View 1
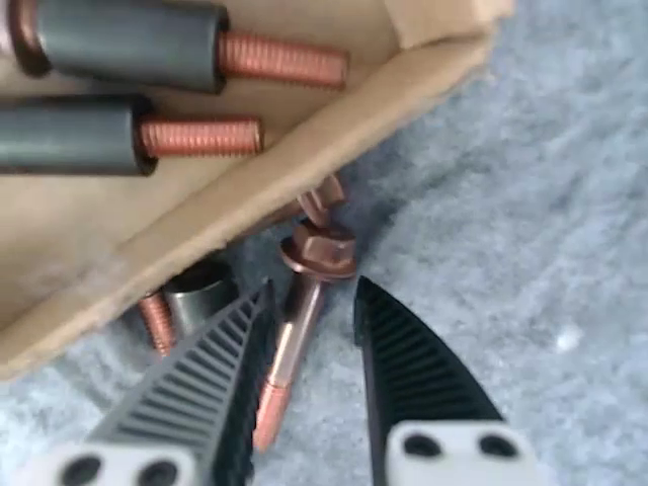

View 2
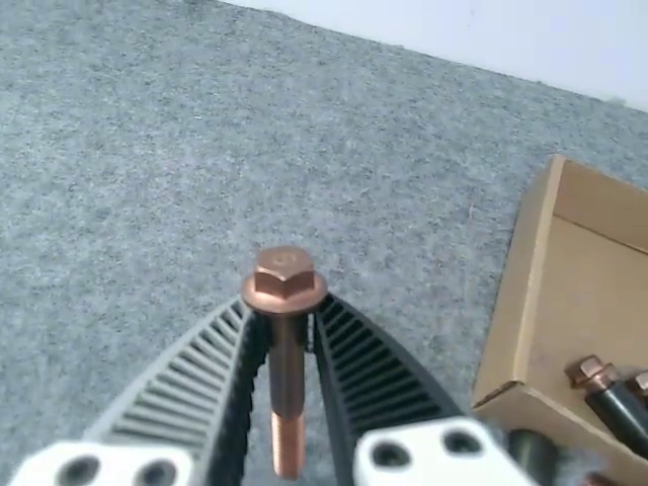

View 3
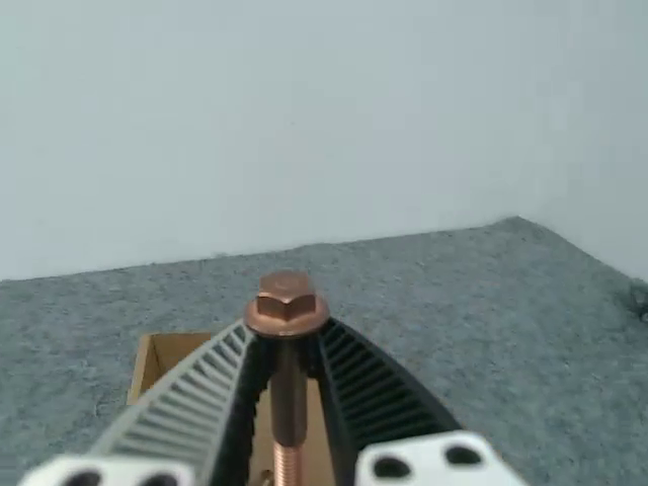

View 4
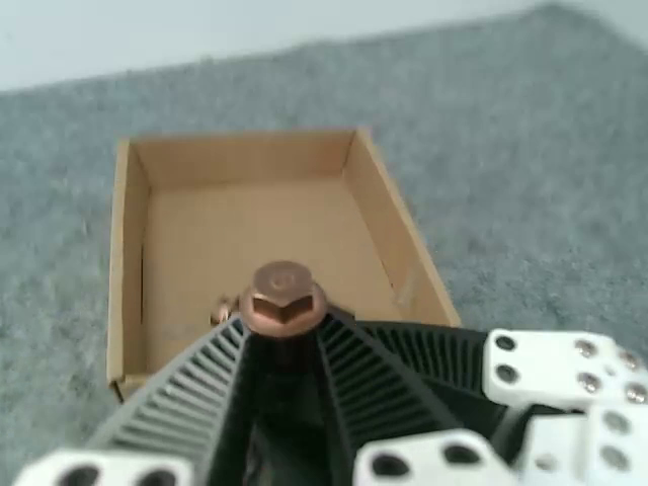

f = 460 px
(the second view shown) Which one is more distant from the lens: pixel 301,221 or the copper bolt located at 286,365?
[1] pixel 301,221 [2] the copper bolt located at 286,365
[1] pixel 301,221
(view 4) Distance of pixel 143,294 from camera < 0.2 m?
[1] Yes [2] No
[2] No
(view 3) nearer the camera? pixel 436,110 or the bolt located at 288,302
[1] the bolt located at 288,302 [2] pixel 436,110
[1] the bolt located at 288,302
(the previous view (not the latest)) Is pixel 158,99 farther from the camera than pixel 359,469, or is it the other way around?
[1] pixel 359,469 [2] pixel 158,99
[2] pixel 158,99
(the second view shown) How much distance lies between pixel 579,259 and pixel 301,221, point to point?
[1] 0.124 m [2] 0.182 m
[2] 0.182 m
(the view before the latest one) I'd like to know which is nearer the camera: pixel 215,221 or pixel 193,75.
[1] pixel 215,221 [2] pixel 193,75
[2] pixel 193,75
